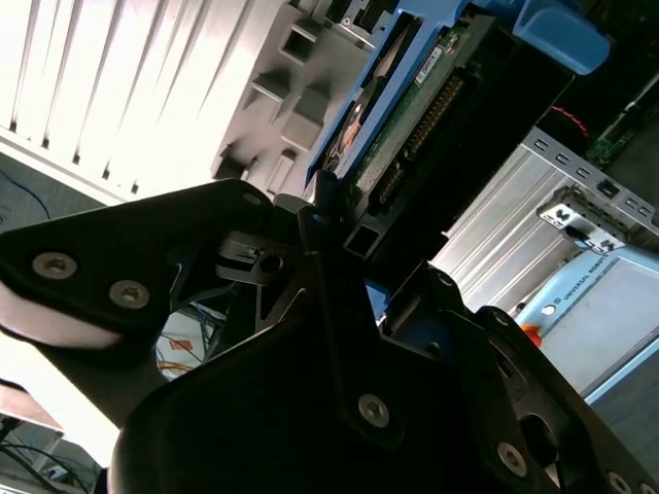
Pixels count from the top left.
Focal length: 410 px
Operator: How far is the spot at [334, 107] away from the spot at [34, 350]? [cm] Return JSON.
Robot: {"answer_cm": 43.7}
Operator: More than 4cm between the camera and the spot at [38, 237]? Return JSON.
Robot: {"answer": true}
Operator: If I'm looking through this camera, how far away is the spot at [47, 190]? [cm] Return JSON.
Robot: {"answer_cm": 147.7}
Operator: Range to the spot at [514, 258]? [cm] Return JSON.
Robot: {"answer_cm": 56.6}
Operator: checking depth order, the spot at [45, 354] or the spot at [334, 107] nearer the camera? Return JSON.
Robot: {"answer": "spot at [45, 354]"}
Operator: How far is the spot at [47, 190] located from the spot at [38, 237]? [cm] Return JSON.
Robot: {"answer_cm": 172.0}
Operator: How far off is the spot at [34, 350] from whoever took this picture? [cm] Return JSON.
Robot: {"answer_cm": 6.8}
